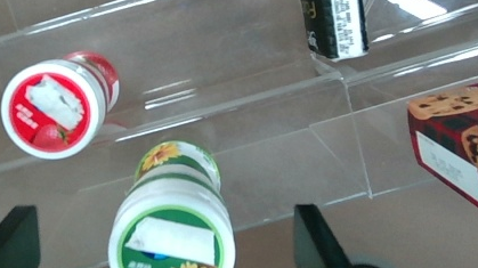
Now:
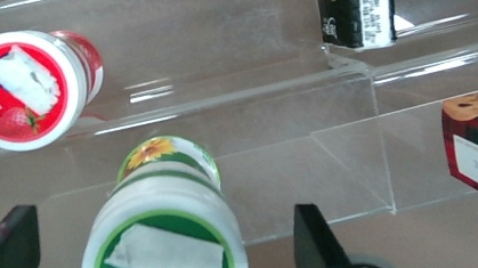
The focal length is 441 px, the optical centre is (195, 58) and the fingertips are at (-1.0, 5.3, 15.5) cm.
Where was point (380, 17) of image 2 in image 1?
[352, 31]
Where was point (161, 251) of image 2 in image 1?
[167, 237]
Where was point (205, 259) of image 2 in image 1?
[201, 241]
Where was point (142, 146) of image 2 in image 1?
[153, 150]
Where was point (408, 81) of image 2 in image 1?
[380, 84]
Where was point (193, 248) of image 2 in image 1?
[191, 233]
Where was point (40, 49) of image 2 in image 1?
[66, 77]
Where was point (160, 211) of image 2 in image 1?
[165, 207]
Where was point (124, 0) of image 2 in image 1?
[134, 22]
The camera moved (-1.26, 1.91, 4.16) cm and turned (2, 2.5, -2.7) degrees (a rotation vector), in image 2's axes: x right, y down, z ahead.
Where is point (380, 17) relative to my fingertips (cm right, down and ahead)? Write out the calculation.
Same point in image 1: (352, 31)
Lens distortion: small
Without the rotation = (352, 31) rotated by (-2, -2.5, 2.7) degrees = (331, 54)
Shift in x = 331 - 380 = -49 px
Pixels from centre = 331 - 195 = 136 px
Depth = (focal length · move right - pixels from centre · move ahead) / shift = (441 · (-1.26) - 136 · 4.16) / (-49) = (-555.66 - 565.76) / (-49) = -1121.42 / (-49) = 22.9 cm
Right of the camera = (x - centre x) · depth / focal length = (380 - 195) · 22.9 / 441 = 9.6 cm
Down from the camera = (y - centre y) · depth / focal length = (17 - 58) · 22.9 / 441 = -2.1 cm
From the fingertips = (right, down, depth) - fingertips = (9.6, -2.1, 22.9) - (-1.0, 5.3, 15.5) = (10.6, -7.4, 7.4) cm
Would closing now pinch that exact spot? no
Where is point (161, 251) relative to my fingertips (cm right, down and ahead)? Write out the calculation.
Same point in image 1: (167, 237)
Lens distortion: small
Without the rotation = (167, 237) rotated by (-2, -2.5, 2.7) degrees = (138, 254)
Shift in x = 138 - 161 = -23 px
Pixels from centre = 138 - 195 = -57 px
Depth = (focal length · move right - pixels from centre · move ahead) / shift = (441 · (-1.26) - (-57) · 4.16) / (-23) = (-555.66 - (-237.12)) / (-23) = -318.54 / (-23) = 13.8 cm
Right of the camera = (x - centre x) · depth / focal length = (161 - 195) · 13.8 / 441 = -1.1 cm
Down from the camera = (y - centre y) · depth / focal length = (251 - 58) · 13.8 / 441 = 6.0 cm
From the fingertips = (right, down, depth) - fingertips = (-1.1, 6.0, 13.8) - (-1.0, 5.3, 15.5) = (-0.1, 0.7, -1.7) cm
Would closing now pinch that exact spot? yes
